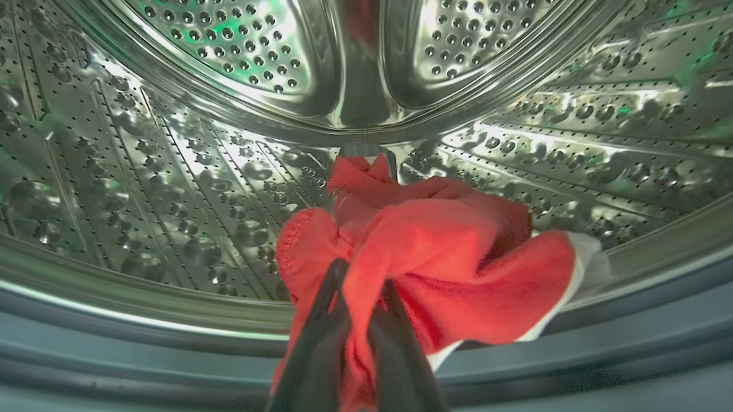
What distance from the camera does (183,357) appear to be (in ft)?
0.468

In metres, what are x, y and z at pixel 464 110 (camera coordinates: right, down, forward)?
(0.107, -0.101, 0.381)

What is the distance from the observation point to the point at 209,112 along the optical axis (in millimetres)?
357

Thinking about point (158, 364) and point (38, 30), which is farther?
point (38, 30)

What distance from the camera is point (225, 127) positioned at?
361mm

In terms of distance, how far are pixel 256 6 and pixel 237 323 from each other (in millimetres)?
303

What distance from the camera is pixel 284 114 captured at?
1.286 feet

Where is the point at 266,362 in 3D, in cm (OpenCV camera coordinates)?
(-4.4, 7.1, 14.9)

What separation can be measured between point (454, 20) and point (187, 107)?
0.272 meters

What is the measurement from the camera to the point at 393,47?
0.360 m

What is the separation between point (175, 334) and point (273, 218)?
0.171 meters

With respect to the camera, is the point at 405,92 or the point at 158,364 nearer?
the point at 158,364

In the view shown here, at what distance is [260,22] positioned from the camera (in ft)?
1.124

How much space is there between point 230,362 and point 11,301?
0.293ft

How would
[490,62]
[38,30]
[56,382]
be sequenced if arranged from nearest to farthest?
[56,382], [38,30], [490,62]

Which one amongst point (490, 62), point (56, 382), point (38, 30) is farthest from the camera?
point (490, 62)

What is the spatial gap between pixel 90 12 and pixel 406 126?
0.317 meters

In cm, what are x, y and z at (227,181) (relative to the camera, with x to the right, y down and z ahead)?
(-13.0, -2.3, 32.5)

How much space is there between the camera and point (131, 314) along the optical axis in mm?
145

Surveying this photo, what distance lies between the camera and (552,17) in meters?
0.320

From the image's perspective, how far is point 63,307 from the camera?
0.440 feet

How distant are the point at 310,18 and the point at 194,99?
141 mm

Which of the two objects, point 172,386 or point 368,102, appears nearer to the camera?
point 172,386
